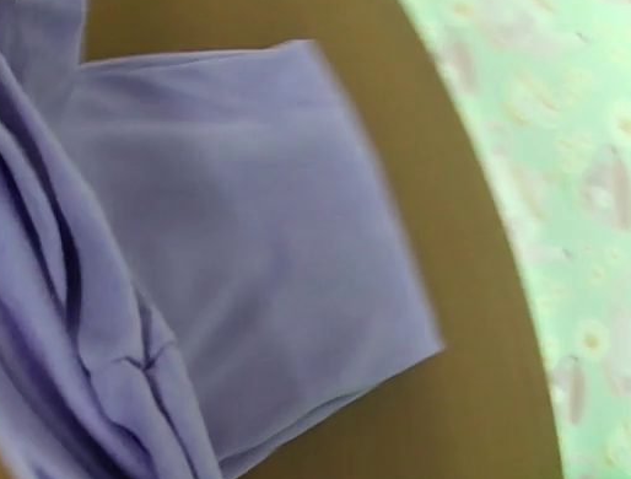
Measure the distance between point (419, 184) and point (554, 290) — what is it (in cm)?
18.4

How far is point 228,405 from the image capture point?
22.9 cm

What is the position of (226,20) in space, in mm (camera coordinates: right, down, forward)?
(-50, -137, 295)

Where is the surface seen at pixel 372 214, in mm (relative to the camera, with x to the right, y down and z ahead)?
(35, -16, 317)

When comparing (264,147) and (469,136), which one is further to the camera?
(469,136)

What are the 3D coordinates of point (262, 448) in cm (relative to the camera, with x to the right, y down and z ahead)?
(-2.4, 10.0, 23.3)

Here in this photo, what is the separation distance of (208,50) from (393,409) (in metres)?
0.23

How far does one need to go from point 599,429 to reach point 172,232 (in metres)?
0.41

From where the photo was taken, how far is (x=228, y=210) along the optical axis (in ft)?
0.85

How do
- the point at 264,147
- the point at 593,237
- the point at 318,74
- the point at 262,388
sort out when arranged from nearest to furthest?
the point at 262,388, the point at 264,147, the point at 318,74, the point at 593,237

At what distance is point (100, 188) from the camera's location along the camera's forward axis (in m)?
0.22

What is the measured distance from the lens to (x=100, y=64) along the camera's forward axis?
236mm

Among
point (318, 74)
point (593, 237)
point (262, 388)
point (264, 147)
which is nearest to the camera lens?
point (262, 388)

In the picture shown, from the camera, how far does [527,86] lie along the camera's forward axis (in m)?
0.42

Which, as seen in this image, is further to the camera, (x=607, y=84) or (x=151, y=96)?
(x=607, y=84)

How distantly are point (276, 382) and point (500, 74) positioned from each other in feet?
1.15

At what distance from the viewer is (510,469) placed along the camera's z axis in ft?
1.14

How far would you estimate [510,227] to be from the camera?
42.0 centimetres

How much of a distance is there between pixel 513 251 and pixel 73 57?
35.3cm

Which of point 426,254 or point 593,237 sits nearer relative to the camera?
point 426,254

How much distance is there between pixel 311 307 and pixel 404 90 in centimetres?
19.8

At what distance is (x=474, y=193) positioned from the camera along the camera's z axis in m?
0.40

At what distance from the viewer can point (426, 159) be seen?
0.37 meters
